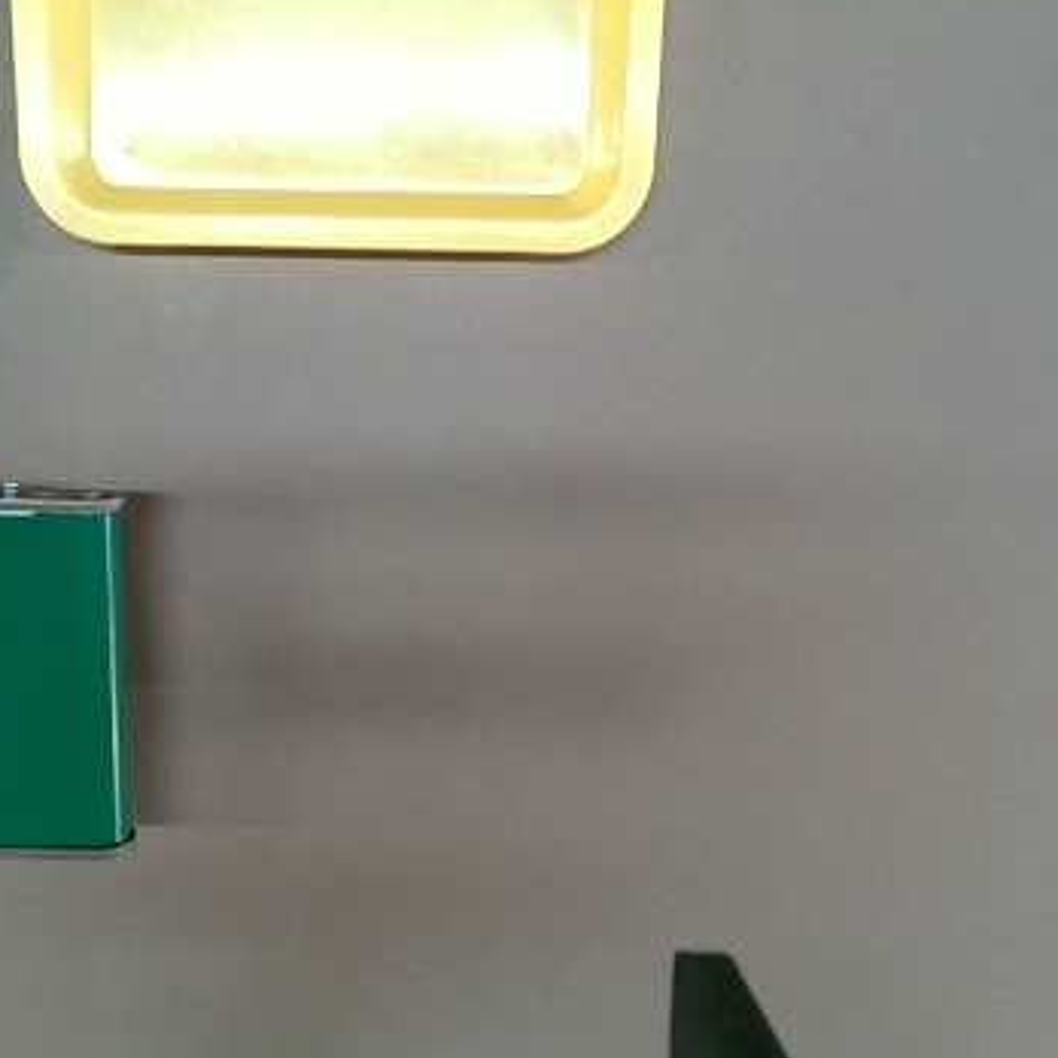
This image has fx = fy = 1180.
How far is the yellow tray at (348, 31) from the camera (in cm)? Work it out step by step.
True span: about 26.7 cm
Opposite edges: (13, 38), (661, 38)
Span in pixels = 661 - 13 = 648 px
Depth = focal length * true span / span in pixels = 1180 * 26.7 / 648 = 48.6 cm
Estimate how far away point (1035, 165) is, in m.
0.52
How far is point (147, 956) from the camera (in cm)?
60.4
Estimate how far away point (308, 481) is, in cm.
54.8
